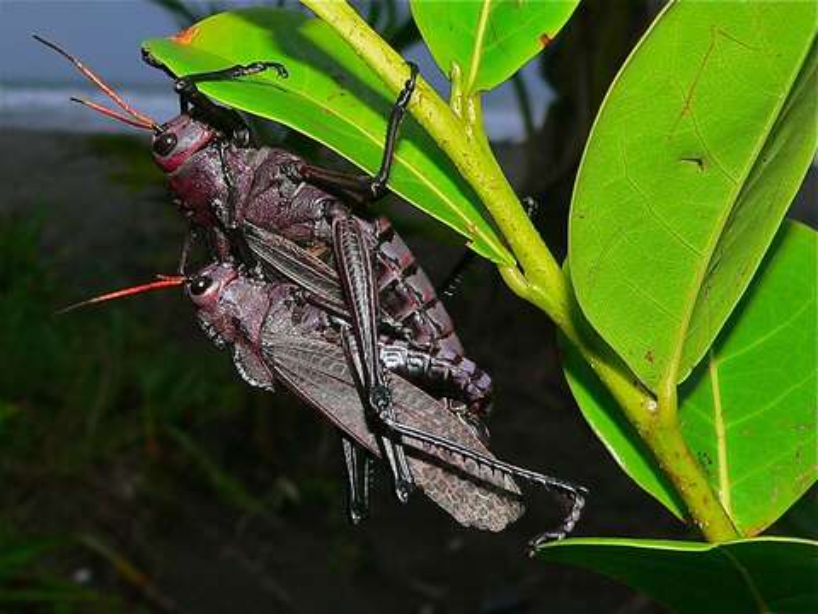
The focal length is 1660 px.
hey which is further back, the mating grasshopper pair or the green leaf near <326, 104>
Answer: mating grasshopper pair
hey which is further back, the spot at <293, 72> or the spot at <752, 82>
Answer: spot at <293, 72>
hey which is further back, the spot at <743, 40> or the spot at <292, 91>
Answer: spot at <292, 91>
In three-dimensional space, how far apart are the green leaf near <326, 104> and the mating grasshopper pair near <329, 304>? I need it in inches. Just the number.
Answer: 2
